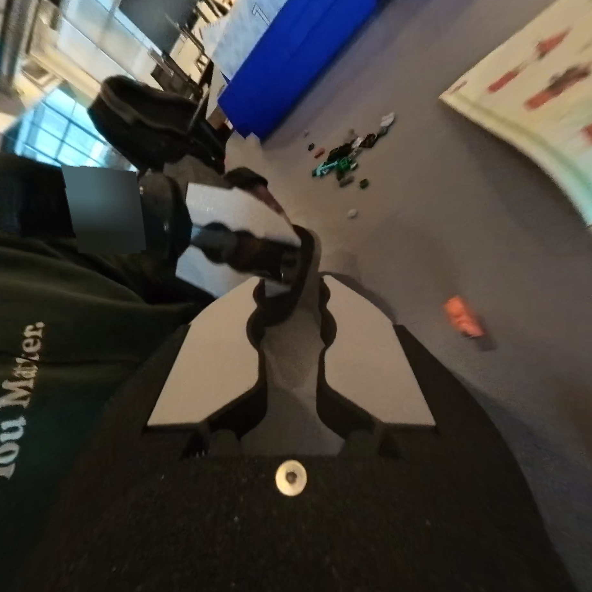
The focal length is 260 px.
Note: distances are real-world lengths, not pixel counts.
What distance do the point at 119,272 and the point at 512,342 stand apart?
0.38 m

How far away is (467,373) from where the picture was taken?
15.4 cm

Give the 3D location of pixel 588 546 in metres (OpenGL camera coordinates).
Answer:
(0.118, -0.101, -0.106)

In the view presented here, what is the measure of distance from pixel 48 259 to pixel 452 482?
361 mm

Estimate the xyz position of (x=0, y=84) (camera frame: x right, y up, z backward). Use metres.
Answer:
(-4.657, 3.339, -4.015)

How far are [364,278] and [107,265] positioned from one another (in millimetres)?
304

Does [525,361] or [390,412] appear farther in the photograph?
[525,361]

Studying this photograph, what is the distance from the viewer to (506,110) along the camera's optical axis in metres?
0.18

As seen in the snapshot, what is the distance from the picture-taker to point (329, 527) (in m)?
0.04

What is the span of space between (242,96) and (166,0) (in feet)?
18.14

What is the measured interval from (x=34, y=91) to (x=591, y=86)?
23.410 ft

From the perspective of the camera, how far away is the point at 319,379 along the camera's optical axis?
0.249 feet

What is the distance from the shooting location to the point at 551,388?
0.424 feet

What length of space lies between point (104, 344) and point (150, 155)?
1.15m

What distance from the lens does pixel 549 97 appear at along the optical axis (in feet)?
0.53

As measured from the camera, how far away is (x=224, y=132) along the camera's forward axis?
3.672ft

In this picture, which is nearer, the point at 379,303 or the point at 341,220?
the point at 379,303

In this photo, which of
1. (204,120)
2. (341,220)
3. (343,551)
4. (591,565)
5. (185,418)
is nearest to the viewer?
(343,551)

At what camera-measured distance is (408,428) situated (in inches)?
2.46

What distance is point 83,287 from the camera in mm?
277

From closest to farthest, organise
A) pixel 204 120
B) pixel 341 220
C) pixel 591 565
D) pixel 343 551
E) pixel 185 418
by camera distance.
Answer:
1. pixel 343 551
2. pixel 185 418
3. pixel 591 565
4. pixel 341 220
5. pixel 204 120

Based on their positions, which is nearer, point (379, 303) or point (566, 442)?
point (566, 442)

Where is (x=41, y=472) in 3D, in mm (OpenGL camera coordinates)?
(-177, -124, -177)
